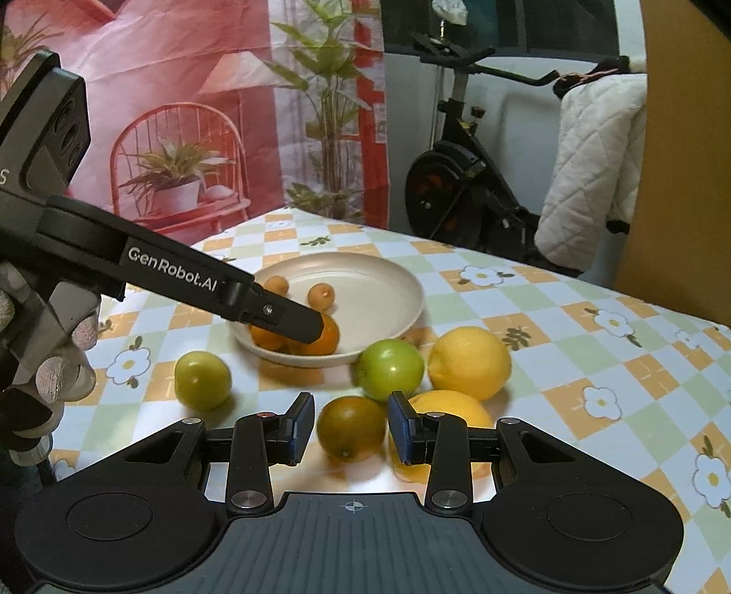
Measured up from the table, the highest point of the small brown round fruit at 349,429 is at 3.8cm.
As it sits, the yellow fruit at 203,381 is 4.3cm tall.
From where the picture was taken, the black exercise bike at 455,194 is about 116.6cm away.
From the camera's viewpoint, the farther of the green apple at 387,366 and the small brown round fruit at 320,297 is the small brown round fruit.
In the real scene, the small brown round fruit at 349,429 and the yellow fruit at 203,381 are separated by 11.4cm, point to point.
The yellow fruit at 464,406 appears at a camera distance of 17.7cm.
